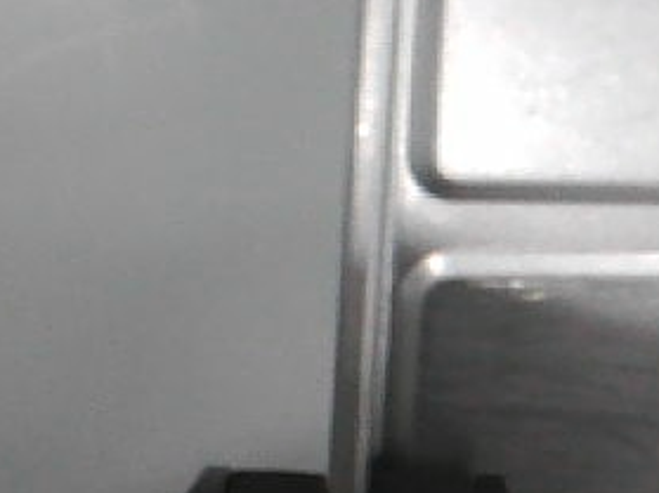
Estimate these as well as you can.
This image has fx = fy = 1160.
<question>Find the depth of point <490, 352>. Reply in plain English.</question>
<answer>In camera coordinates, point <490, 352> has a depth of 120 mm.</answer>
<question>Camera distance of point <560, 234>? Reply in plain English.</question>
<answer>Point <560, 234> lies at roughly 118 mm from the camera.</answer>
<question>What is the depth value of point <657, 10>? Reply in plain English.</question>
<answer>Point <657, 10> is at a depth of 115 mm.</answer>
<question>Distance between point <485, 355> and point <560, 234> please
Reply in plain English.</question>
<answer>Taking depth into account, point <485, 355> and point <560, 234> are 15 mm apart.</answer>
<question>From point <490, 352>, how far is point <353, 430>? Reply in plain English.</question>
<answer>In the real scene, point <490, 352> and point <353, 430> are separated by 16 mm, point to point.</answer>
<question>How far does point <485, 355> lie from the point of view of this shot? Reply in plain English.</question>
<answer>From the viewpoint of this photo, point <485, 355> is 121 mm away.</answer>
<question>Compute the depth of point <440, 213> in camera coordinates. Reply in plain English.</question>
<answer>As far as I can tell, point <440, 213> is 119 mm from the camera.</answer>
